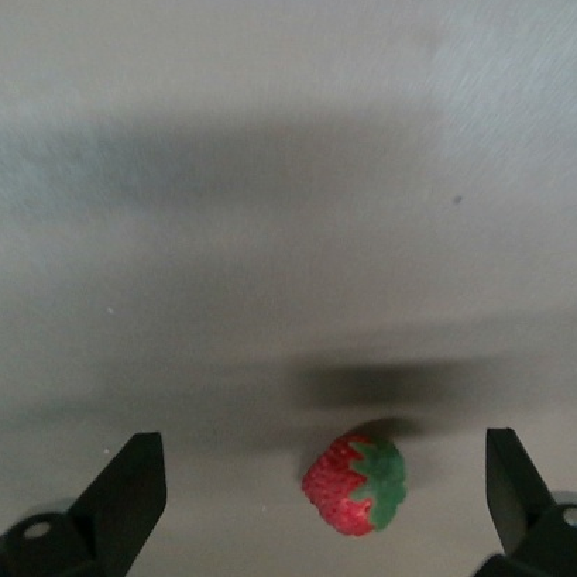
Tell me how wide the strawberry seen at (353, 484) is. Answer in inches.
About 1.3 in.
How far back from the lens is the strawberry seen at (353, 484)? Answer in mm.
About 178 mm.
